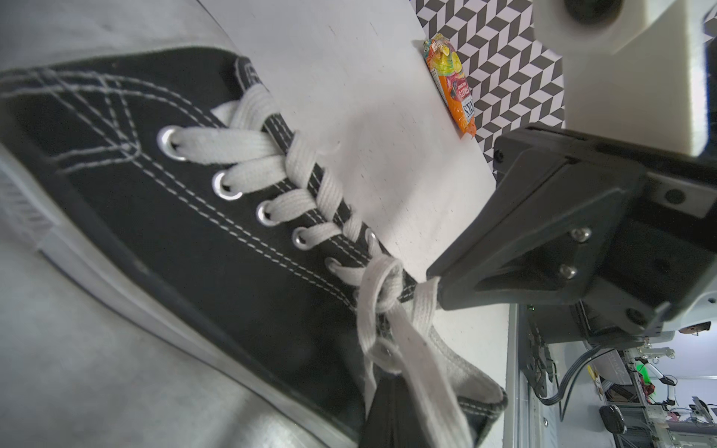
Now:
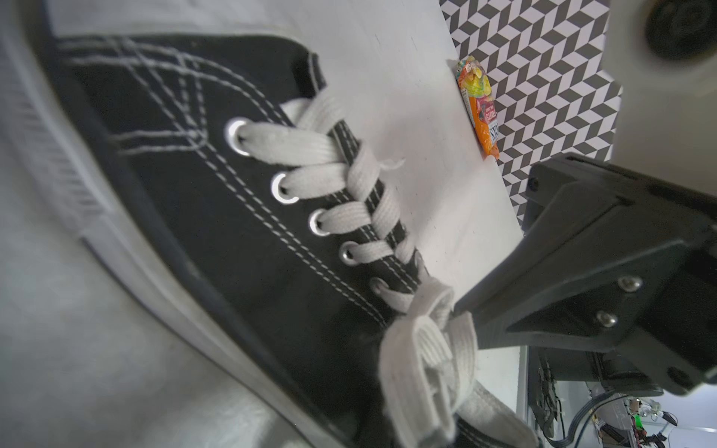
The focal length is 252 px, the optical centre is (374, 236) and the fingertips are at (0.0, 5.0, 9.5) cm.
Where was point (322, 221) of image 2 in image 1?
[269, 211]
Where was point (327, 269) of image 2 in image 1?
[283, 256]
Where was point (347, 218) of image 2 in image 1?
[290, 205]
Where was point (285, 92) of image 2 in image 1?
[215, 97]
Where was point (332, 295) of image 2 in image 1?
[291, 280]
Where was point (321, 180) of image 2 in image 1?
[260, 174]
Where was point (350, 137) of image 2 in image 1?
[283, 130]
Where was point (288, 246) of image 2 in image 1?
[238, 238]
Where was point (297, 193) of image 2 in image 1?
[239, 188]
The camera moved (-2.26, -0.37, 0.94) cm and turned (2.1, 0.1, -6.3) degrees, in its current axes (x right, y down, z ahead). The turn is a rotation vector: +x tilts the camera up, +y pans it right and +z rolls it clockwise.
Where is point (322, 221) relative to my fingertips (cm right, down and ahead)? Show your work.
Same point in image 1: (269, 211)
Lens distortion: small
With the camera's turn undone = (269, 211) rotated by (-2.1, -0.1, 6.3) degrees = (272, 209)
Disparity in x = 272 − 322 = -50 px
Pixels from centre = 272 − 374 = -102 px
Depth = (focal length × move right − pixels from centre × move ahead) / disparity = (252 × (-2.26) − (-102) × 0.94) / (-50) = (-569.52 − (-95.88)) / (-50) = -473.64 / (-50) = 9.5 cm
Right of the camera = (x − centre x) × depth / focal length = (322 − 374) × 9.5 / 252 = -2.0 cm
Down from the camera = (y − centre y) × depth / focal length = (221 − 236) × 9.5 / 252 = -0.6 cm
Offset = (right, down, depth) − fingertips = (-2.0, -0.6, 9.5) − (0.0, 5.0, 9.5) = (-2.0, -5.6, 0.0) cm
Between the fingers? no
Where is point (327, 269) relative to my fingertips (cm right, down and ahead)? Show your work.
Same point in image 1: (283, 256)
Lens distortion: small
With the camera's turn undone = (283, 256) rotated by (-2.1, -0.1, 6.3) degrees = (280, 255)
Disparity in x = 280 − 327 = -47 px
Pixels from centre = 280 − 374 = -94 px
Depth = (focal length × move right − pixels from centre × move ahead) / disparity = (252 × (-2.26) − (-94) × 0.94) / (-47) = (-569.52 − (-88.36)) / (-47) = -481.16 / (-47) = 10.2 cm
Right of the camera = (x − centre x) × depth / focal length = (327 − 374) × 10.2 / 252 = -1.9 cm
Down from the camera = (y − centre y) × depth / focal length = (269 − 236) × 10.2 / 252 = 1.3 cm
Offset = (right, down, depth) − fingertips = (-1.9, 1.3, 10.2) − (0.0, 5.0, 9.5) = (-1.9, -3.7, 0.7) cm
Between the fingers? no
